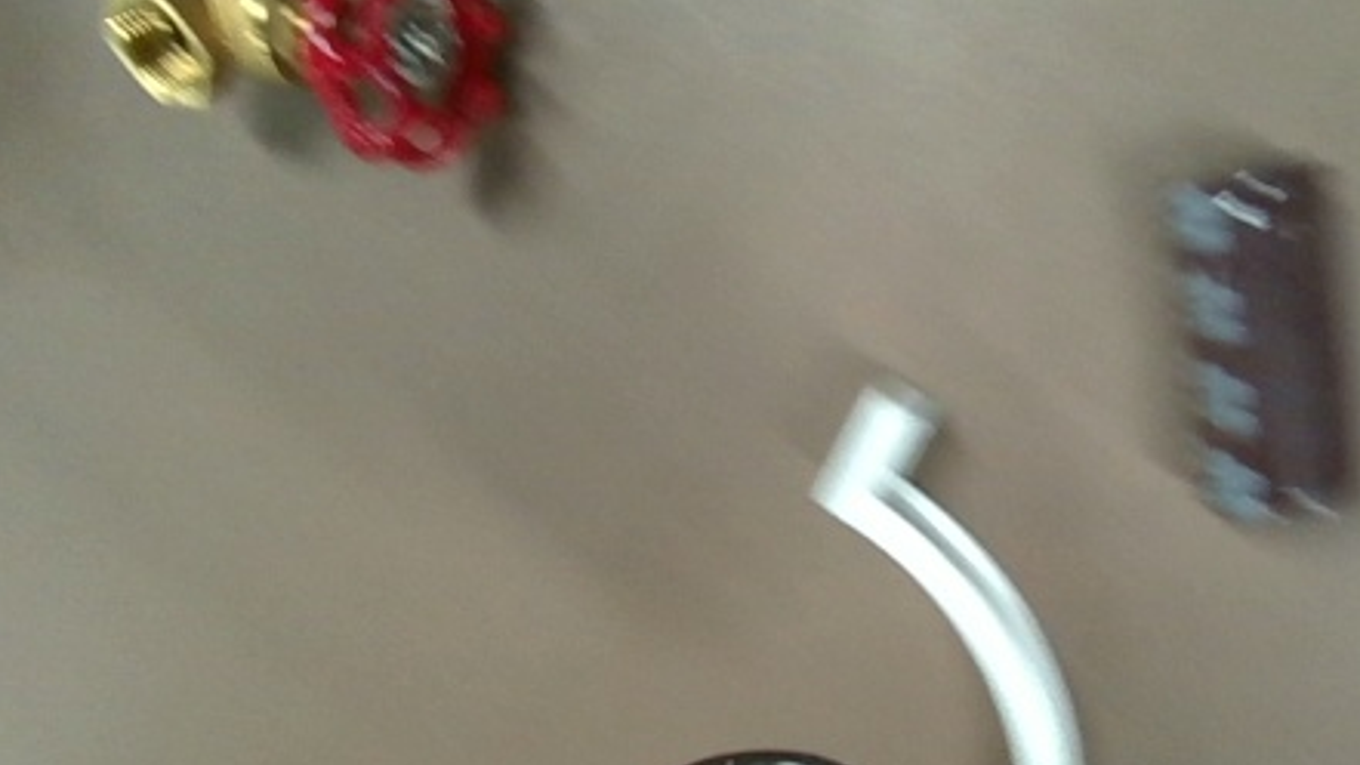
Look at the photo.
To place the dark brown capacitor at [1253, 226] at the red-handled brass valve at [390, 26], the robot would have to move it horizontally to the left in the image.
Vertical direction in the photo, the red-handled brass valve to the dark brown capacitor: down.
